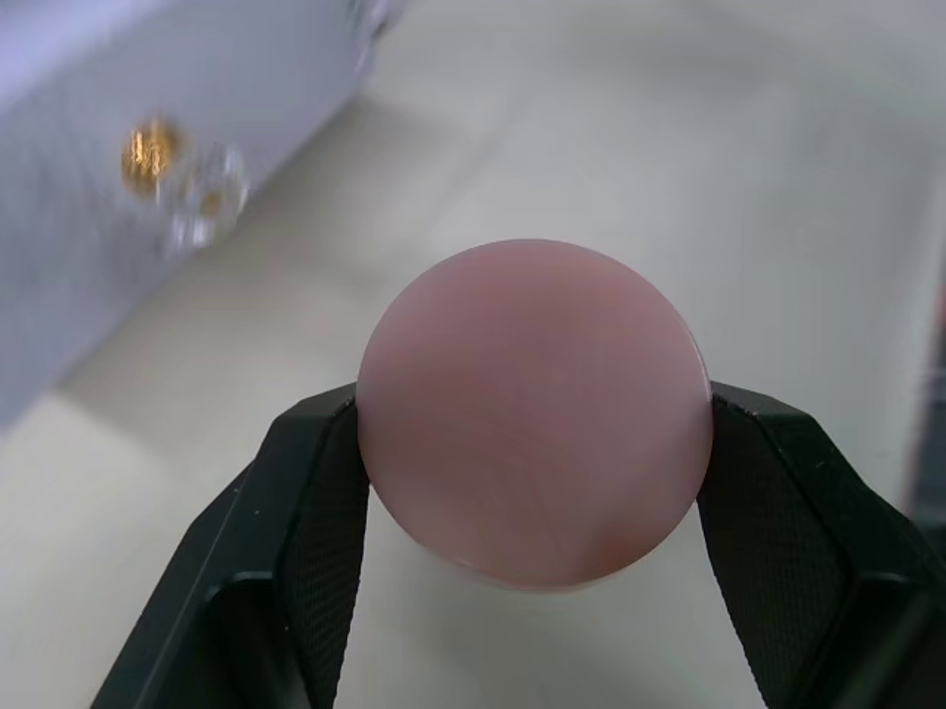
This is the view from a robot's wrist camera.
1. Hey, how wide's the round pink makeup sponge?
[A] 1 inch
[B] 4 inches
[C] 7 inches
[D] 2 inches
[D]
2. Looking at this photo, what's the depth of the round pink makeup sponge?
3 inches
